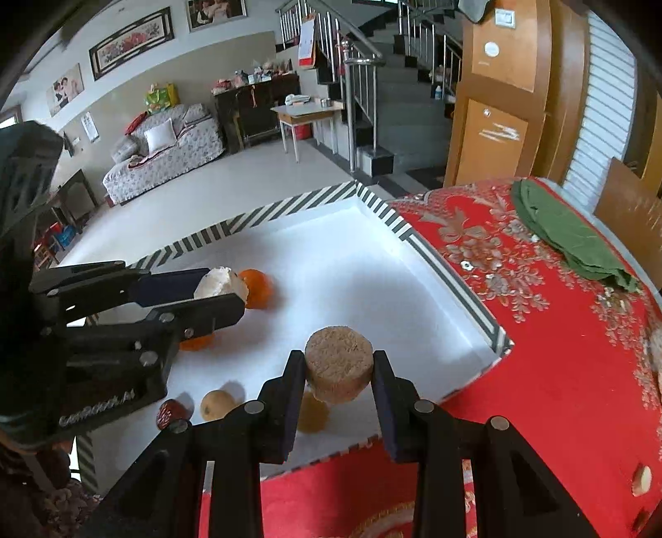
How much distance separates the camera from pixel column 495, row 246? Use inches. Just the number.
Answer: 9.4
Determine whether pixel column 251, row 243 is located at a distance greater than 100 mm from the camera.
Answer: yes
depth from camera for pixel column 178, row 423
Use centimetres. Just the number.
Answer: 6.4
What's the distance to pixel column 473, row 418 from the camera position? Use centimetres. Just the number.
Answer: 14.0
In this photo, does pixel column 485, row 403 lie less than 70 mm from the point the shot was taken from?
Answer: no
